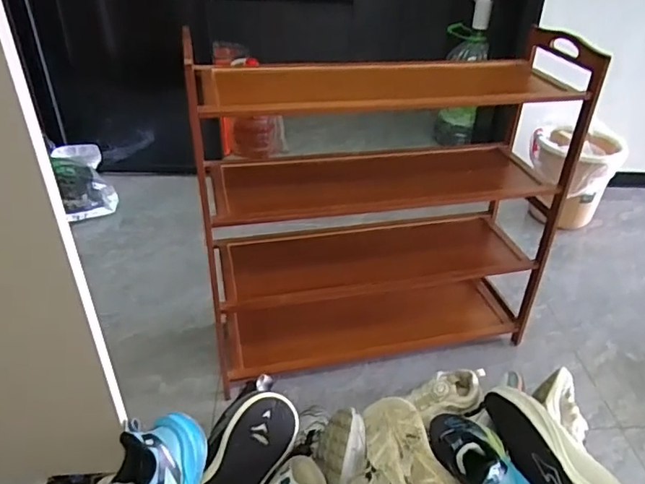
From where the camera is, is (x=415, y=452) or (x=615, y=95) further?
(x=615, y=95)

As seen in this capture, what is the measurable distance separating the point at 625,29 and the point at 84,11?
85.36 inches

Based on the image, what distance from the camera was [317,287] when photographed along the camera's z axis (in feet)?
4.098

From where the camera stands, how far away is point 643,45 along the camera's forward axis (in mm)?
1787

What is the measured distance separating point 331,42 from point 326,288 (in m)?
1.792

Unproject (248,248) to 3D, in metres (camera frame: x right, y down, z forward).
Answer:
(-0.164, 0.014, 1.199)

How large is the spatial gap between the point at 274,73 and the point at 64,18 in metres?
1.844

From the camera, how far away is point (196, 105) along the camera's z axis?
2.419ft

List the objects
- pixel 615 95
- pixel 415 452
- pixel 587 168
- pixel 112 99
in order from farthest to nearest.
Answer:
pixel 112 99
pixel 615 95
pixel 587 168
pixel 415 452

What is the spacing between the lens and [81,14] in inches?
91.32

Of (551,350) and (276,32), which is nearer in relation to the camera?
(551,350)

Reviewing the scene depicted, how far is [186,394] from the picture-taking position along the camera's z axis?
105.3 cm

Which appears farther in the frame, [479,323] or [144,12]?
[144,12]

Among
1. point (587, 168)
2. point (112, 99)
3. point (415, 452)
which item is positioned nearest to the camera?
point (415, 452)

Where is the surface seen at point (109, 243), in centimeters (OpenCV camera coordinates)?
(-56.0, 0.3, 143.2)

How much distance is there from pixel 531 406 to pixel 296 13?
2244 millimetres

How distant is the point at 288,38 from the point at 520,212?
1.572 metres

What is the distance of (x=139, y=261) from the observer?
1386 millimetres

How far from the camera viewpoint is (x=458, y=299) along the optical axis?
3.941 ft

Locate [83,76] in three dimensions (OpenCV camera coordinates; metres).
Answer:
(-1.046, -0.725, 2.393)

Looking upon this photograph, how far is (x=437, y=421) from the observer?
2.927ft

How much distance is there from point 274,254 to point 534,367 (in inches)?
25.13

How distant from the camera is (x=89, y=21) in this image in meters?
2.345
